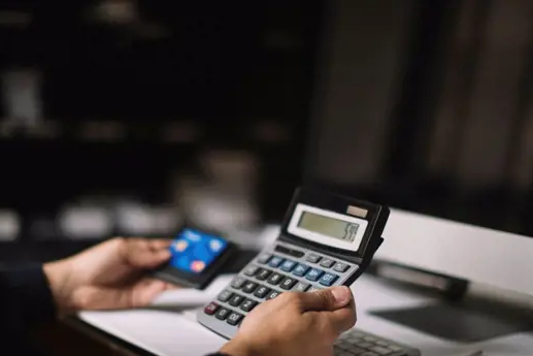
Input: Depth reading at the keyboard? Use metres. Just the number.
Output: 1.42
